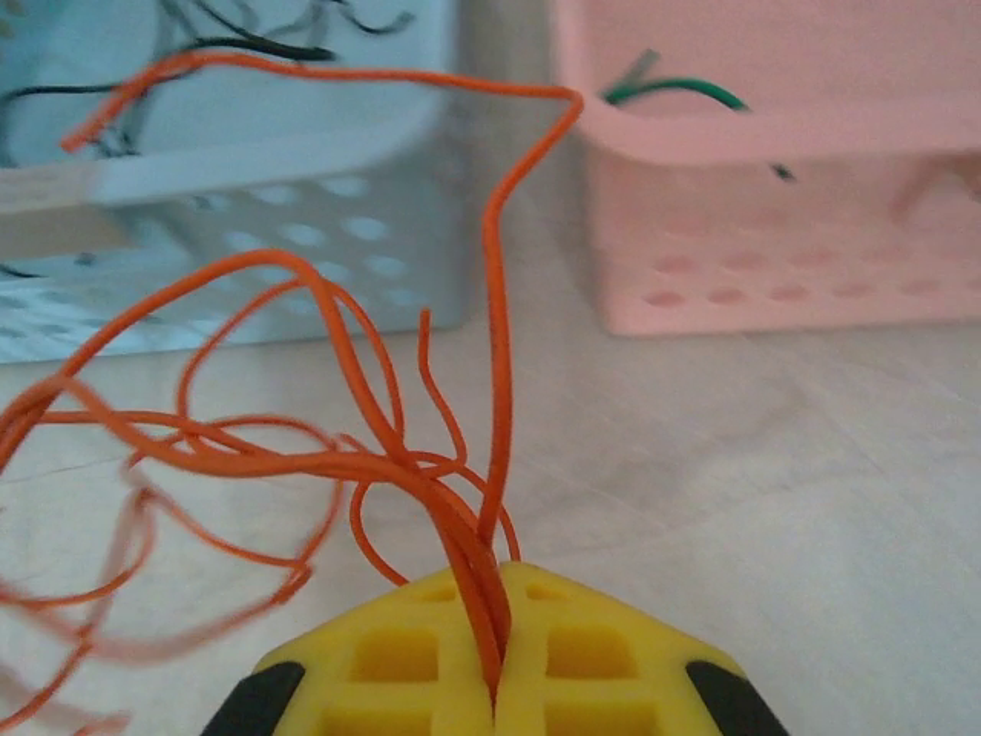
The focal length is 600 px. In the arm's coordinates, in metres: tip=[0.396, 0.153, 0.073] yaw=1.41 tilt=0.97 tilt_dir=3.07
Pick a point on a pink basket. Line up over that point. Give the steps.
Pink basket: pixel (860, 88)
Where the gripper would land: (524, 632)
Gap right in the picture ≈ 0.117 m
Gap up in the picture ≈ 0.161 m
Picture right, in the arm's axes = (cos(yaw), sin(yaw)) = (cos(1.41), sin(1.41)) = (0.160, 0.987)
Picture up, in the arm's axes = (-sin(yaw), cos(yaw)) = (-0.987, 0.160)
Move = gap right × picture right + gap up × picture up = 0.117 × (0.160, 0.987) + 0.161 × (-0.987, 0.160) = (-0.140, 0.141) m
Goal = tip + move = (0.396, 0.153) + (-0.140, 0.141) = (0.256, 0.294) m
Distance to move = √((-0.140)² + 0.141²) = 0.199 m
Lined up before the move (within 0.02 m)? 0.199 ≥ 0.02, so no
